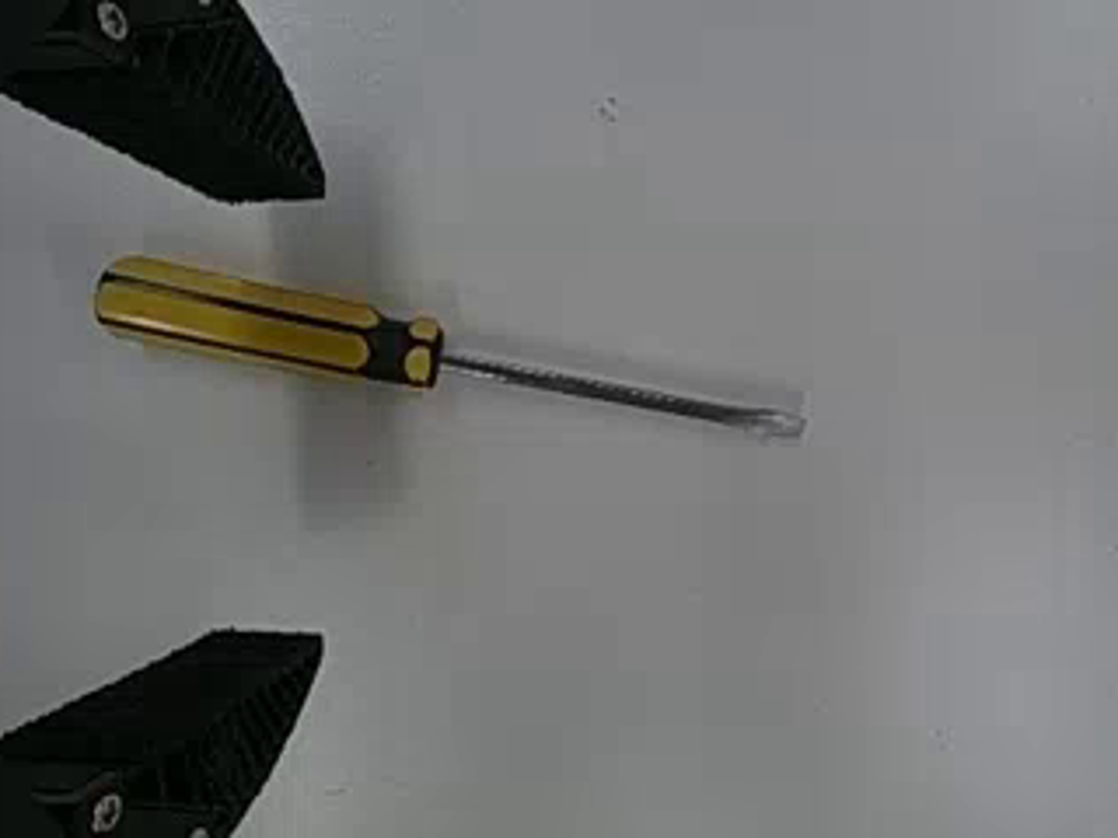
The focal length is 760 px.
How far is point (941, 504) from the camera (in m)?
0.236
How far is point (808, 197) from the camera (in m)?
0.212
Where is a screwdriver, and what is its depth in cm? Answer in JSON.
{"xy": [176, 305], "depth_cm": 17.4}
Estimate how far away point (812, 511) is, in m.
0.230
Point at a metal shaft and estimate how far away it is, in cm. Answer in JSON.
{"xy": [770, 424], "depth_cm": 21.7}
